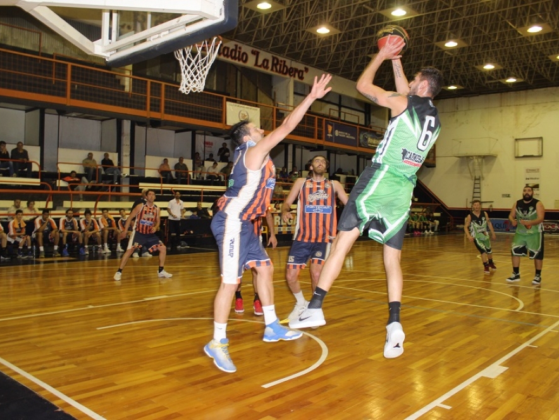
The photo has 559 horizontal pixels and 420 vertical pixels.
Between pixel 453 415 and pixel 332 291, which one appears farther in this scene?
pixel 332 291

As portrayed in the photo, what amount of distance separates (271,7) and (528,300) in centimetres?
1398

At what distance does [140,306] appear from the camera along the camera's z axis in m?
6.50

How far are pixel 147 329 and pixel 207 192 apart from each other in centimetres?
1394

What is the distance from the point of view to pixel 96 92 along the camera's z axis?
15.9 metres

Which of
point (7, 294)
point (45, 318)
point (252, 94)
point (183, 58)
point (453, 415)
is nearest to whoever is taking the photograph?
point (453, 415)

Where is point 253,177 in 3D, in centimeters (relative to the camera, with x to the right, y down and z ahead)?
(-20, -26, 405)

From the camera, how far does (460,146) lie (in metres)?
30.0

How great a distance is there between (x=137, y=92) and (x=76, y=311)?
1214 cm

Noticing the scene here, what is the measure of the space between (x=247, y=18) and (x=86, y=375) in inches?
701

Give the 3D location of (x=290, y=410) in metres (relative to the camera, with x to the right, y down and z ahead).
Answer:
(0.07, 1.24, 3.18)

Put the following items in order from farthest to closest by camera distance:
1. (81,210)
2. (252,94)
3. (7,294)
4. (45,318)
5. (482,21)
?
(252,94), (482,21), (81,210), (7,294), (45,318)

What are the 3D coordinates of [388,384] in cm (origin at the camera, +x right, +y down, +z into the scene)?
(78, 125, 369)

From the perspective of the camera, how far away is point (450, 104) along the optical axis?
30.7 meters

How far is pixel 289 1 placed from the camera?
18.0 meters

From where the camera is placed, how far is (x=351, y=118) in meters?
29.1

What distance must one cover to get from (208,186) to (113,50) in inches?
500

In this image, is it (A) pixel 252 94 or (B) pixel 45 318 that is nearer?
(B) pixel 45 318

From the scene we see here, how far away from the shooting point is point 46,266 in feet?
35.1

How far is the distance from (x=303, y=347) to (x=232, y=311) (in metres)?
1.81

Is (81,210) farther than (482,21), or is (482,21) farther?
(482,21)

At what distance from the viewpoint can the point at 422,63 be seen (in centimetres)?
2476

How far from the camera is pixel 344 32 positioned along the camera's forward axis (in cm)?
2123
